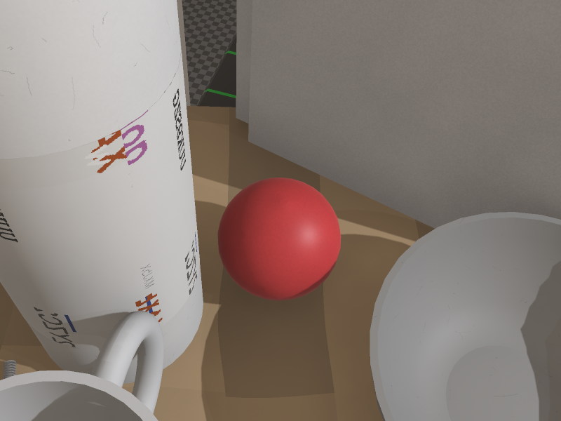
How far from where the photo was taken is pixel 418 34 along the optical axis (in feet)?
0.776

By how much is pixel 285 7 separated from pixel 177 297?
0.135m

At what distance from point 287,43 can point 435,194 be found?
105mm

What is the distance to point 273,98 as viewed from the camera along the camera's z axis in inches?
12.06

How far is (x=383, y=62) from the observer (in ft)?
0.836

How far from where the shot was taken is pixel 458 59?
23.5 centimetres

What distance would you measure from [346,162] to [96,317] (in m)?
0.162

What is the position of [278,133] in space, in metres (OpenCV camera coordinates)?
(-0.001, -0.043, 0.325)

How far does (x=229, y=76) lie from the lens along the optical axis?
37.6 cm

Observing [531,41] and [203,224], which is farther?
[203,224]

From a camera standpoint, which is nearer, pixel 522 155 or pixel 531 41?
pixel 531 41

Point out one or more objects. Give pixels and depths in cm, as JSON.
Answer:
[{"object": "ball", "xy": [279, 238], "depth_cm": 24.2}]

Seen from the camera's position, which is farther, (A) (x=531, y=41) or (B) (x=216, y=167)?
(B) (x=216, y=167)

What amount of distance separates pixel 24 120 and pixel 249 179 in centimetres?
20.5

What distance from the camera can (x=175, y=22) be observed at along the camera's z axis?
0.480 feet

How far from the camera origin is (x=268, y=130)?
12.85 inches

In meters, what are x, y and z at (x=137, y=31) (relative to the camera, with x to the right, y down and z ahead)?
(-0.031, -0.039, 0.127)

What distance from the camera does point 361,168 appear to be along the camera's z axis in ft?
1.019
